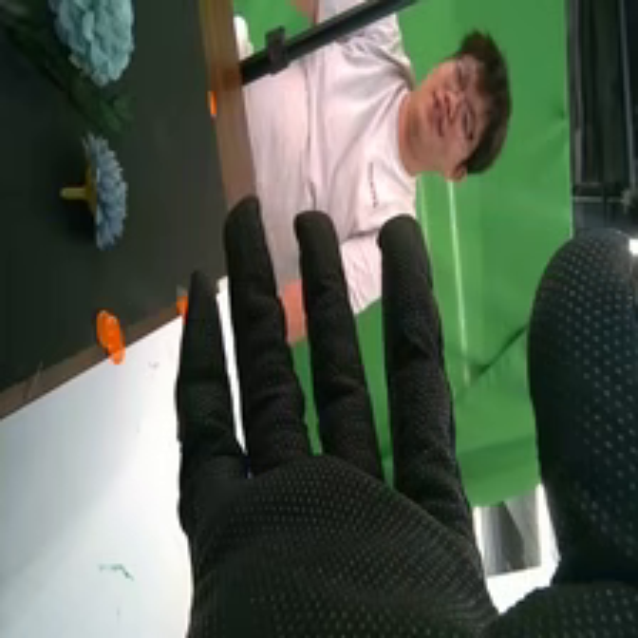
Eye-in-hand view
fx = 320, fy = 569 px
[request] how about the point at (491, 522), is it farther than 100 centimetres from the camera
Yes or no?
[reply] yes
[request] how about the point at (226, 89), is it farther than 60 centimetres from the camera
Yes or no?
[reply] no
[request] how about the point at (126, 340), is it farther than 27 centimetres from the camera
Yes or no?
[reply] no
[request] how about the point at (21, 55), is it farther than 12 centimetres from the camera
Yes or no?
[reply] yes
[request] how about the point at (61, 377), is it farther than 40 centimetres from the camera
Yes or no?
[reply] no
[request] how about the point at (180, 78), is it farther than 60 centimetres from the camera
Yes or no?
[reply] no
